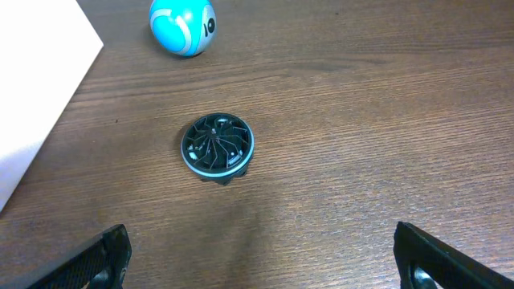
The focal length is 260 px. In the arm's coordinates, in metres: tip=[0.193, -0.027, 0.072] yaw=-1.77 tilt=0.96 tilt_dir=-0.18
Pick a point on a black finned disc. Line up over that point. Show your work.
Black finned disc: pixel (217, 148)
Going straight down, the gripper lands at: (257, 264)
Gap right in the image ≈ -0.028 m
Gap up in the image ≈ 0.072 m
Image right, in the arm's axes = (cos(yaw), sin(yaw)) = (cos(-1.77), sin(-1.77)) = (-0.198, -0.980)
Image up, in the arm's axes = (-sin(yaw), cos(yaw)) = (0.980, -0.198)
Move = gap right · image right + gap up · image up = -0.028 · (-0.198, -0.980) + 0.072 · (0.980, -0.198) = (0.076, 0.013) m
Goal = tip + move = (0.193, -0.027) + (0.076, 0.013) = (0.269, -0.014) m
Distance to move = √(0.076² + 0.013²) = 0.077 m
Lined up before the move (within 0.02 m)? 0.077 ≥ 0.02, so no
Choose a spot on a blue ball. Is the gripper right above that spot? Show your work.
Blue ball: pixel (182, 18)
Going straight down, the gripper lands at: (257, 264)
Gap right in the image ≈ -0.063 m
Gap up in the image ≈ 0.183 m
Image right, in the arm's axes = (cos(yaw), sin(yaw)) = (cos(-1.77), sin(-1.77)) = (-0.198, -0.980)
Image up, in the arm's axes = (-sin(yaw), cos(yaw)) = (0.980, -0.198)
Move = gap right · image right + gap up · image up = -0.063 · (-0.198, -0.980) + 0.183 · (0.980, -0.198) = (0.192, 0.026) m
Goal = tip + move = (0.193, -0.027) + (0.192, 0.026) = (0.385, -0.001) m
Distance to move = √(0.192² + 0.026²) = 0.194 m
Lined up (within 0.02 m)? 0.194 ≥ 0.02, so no
